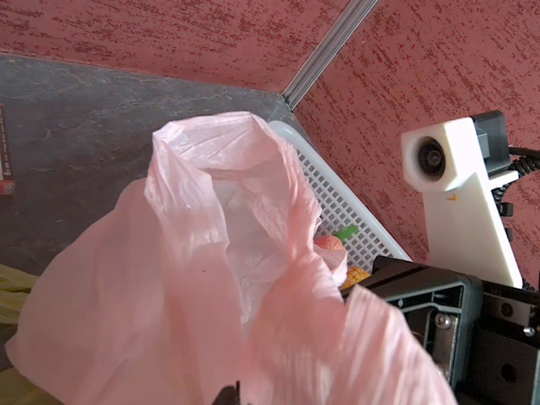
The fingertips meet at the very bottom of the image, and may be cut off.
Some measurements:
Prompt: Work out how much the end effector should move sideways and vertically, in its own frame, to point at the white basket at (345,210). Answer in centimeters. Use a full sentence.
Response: It's 6.0 cm to the right and 14.6 cm down in the gripper's frame.

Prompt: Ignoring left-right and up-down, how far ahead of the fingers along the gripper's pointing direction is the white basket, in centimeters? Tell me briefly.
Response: 39.8 cm.

